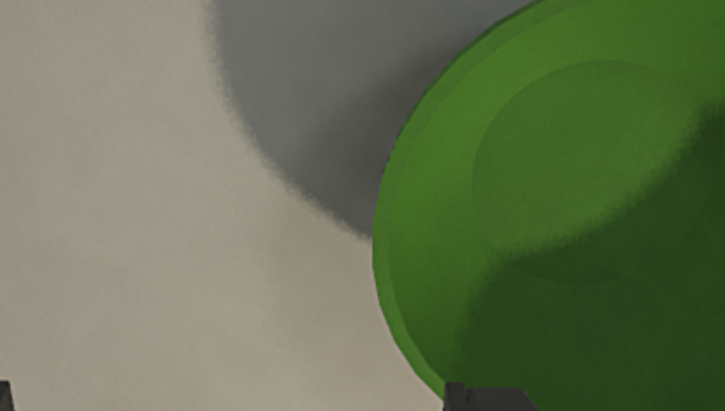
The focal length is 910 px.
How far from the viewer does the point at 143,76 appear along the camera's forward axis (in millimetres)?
183

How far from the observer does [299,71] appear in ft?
0.61

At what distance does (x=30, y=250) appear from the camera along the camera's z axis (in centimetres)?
19.8

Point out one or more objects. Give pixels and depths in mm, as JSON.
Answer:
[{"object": "bowl", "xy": [645, 208], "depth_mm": 197}]

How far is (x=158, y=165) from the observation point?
7.54 inches

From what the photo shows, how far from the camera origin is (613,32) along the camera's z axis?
17.7 cm
